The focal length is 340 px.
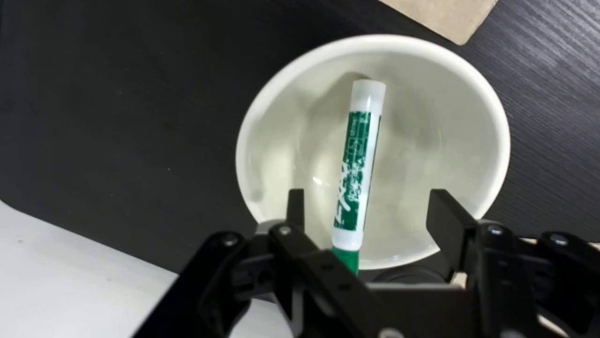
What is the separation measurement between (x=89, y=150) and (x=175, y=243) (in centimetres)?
9.6

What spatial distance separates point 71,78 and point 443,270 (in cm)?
30.6

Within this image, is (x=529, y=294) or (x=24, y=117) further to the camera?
(x=24, y=117)

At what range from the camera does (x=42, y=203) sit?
10.45 inches

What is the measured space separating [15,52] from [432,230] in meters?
0.254

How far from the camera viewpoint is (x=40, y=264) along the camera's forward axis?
14.80 inches

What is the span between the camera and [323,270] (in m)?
0.093

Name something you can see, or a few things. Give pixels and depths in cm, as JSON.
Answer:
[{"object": "green marker", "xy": [355, 173], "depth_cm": 19.0}]

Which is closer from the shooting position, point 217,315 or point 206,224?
point 217,315

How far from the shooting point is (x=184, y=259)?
293 mm

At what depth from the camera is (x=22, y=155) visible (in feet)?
0.795

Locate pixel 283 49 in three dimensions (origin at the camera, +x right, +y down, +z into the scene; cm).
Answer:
(-1.1, -7.0, 19.8)

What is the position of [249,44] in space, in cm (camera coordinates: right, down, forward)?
(-3.0, -7.2, 19.7)

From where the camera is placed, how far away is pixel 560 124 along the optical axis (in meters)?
0.218

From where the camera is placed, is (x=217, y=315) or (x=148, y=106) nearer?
(x=217, y=315)

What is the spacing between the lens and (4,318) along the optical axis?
40.8 cm

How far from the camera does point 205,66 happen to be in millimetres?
205

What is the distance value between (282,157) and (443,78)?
98 millimetres
